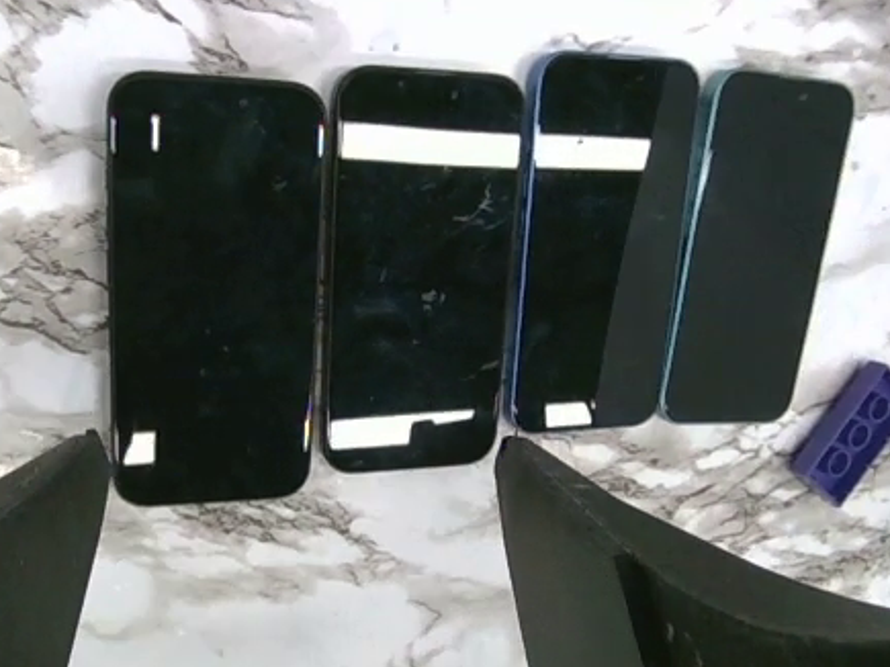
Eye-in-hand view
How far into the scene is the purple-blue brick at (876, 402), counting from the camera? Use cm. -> 37.4
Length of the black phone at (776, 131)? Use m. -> 0.145
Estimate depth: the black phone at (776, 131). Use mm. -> 322
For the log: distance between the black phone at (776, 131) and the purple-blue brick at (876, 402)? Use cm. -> 14.6
